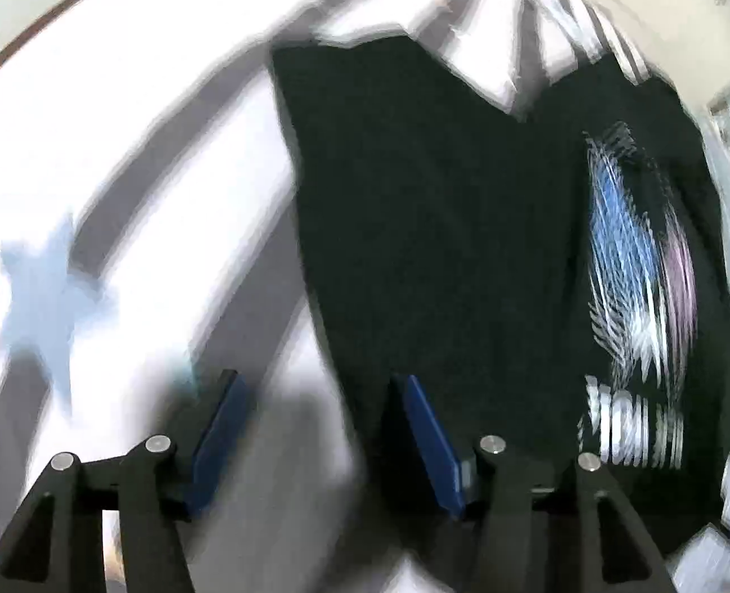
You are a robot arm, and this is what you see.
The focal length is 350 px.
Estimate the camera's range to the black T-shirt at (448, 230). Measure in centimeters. The black T-shirt at (448, 230) sits about 18.8 centimeters away.
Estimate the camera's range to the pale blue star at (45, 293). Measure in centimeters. The pale blue star at (45, 293) sits about 13.8 centimeters away.
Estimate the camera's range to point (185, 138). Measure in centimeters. Point (185, 138) sits about 17.9 centimeters away.
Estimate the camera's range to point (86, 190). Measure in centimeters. Point (86, 190) sits about 15.6 centimeters away.
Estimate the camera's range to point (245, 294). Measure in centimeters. Point (245, 294) sits about 16.6 centimeters away.
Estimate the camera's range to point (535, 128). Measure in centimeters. Point (535, 128) sits about 24.5 centimeters away.
